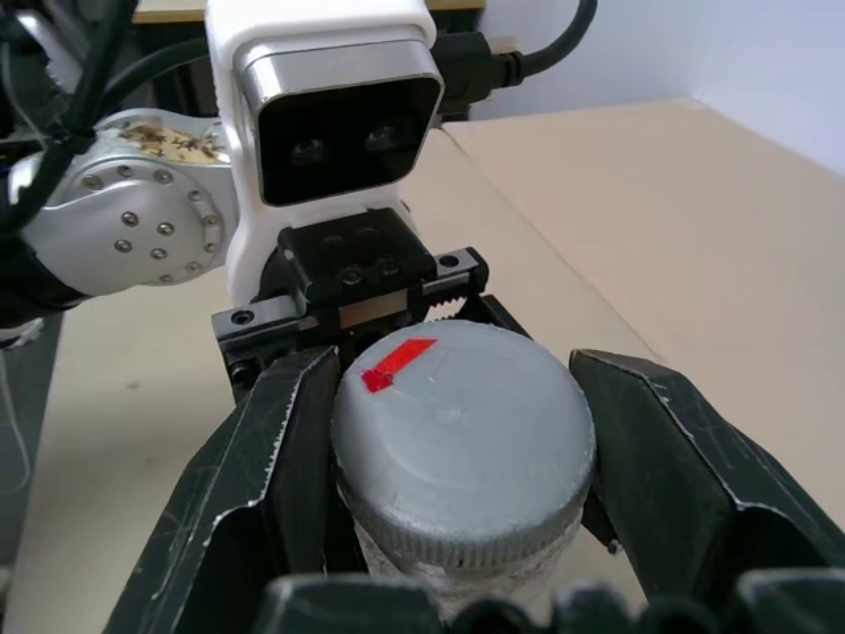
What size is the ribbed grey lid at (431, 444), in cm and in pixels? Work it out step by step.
Actual size ≈ 4.3 cm
Opposite edges: (334, 444), (594, 444)
Size in pixels = 594 − 334 = 260 px
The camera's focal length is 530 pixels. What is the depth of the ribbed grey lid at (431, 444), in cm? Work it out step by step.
Depth = focal length × actual size ÷ size in pixels = 530 × 4.3 ÷ 260 = 8.8 cm
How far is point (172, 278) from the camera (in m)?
0.20
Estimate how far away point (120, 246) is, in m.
0.19
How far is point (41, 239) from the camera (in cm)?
18.0
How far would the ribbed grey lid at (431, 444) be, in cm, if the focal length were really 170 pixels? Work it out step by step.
Depth = focal length × actual size ÷ size in pixels = 170 × 4.3 ÷ 260 = 2.8 cm
